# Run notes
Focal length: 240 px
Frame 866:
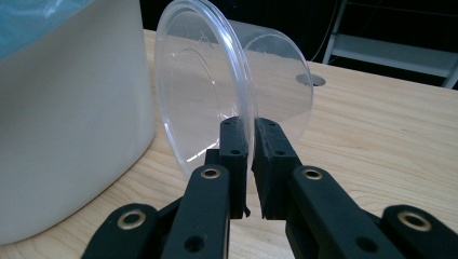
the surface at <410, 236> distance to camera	2.1 in
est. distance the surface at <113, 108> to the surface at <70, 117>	1.4 in
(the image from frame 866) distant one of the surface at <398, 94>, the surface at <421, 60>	The surface at <421, 60>
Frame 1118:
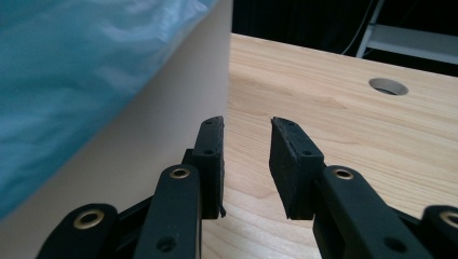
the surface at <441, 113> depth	11.0 in
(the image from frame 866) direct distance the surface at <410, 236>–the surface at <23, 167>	7.2 in
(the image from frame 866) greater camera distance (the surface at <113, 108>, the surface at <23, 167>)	The surface at <113, 108>
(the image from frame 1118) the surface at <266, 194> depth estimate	7.4 in
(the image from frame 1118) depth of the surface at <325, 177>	2.7 in
